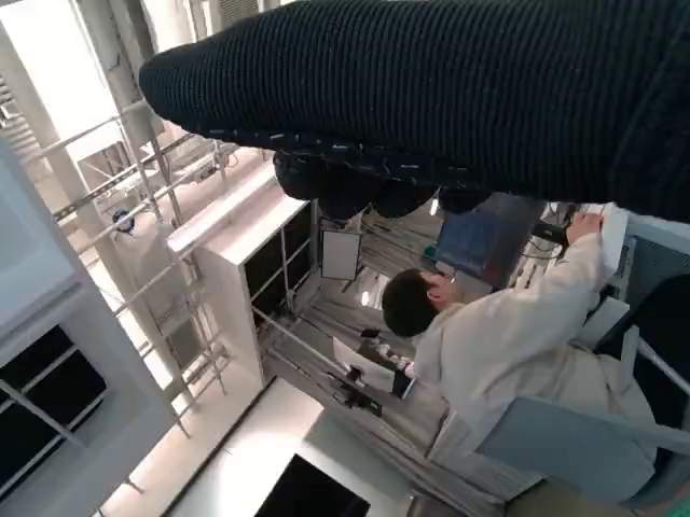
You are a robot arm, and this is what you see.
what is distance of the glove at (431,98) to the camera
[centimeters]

Roughly 6.4 centimeters from the viewpoint.

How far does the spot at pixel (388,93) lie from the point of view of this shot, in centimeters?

Its depth is about 6.7 centimeters.

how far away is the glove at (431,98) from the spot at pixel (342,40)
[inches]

0.7 inches

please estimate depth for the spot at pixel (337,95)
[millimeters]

Depth: 70 millimeters.

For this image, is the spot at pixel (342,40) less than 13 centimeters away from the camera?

yes

